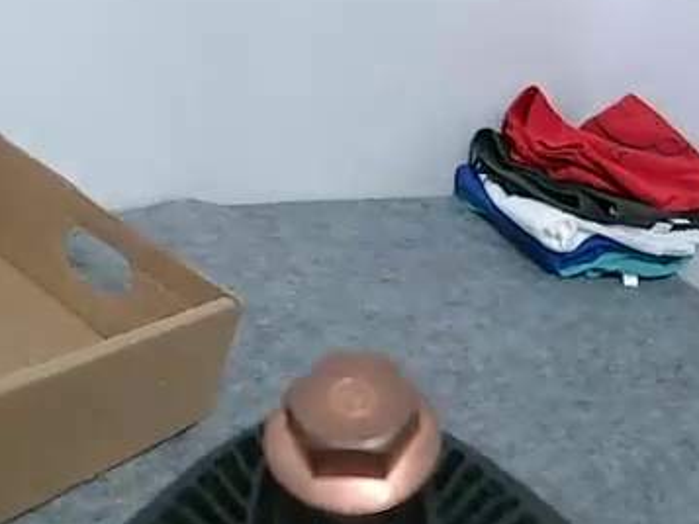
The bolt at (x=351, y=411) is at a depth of 0.113 m.
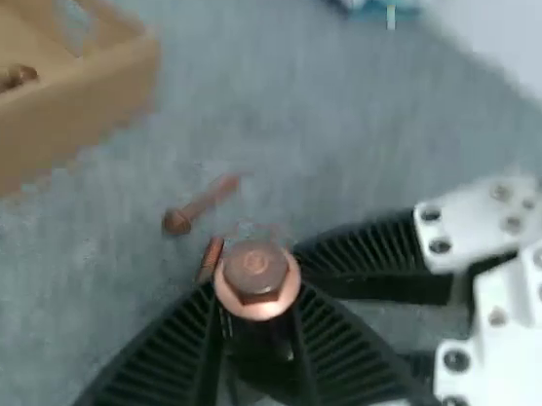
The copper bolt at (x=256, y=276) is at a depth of 0.112 m.
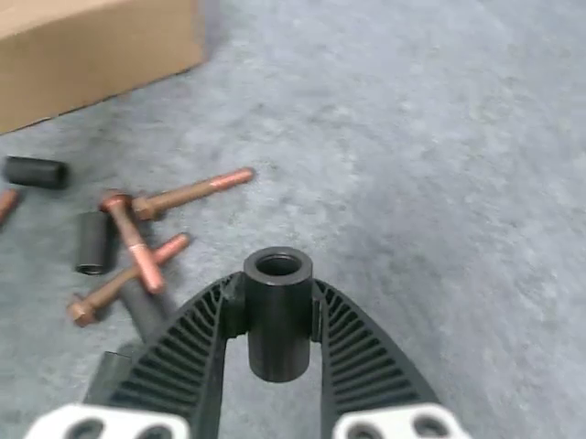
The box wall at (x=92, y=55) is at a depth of 0.254 m.
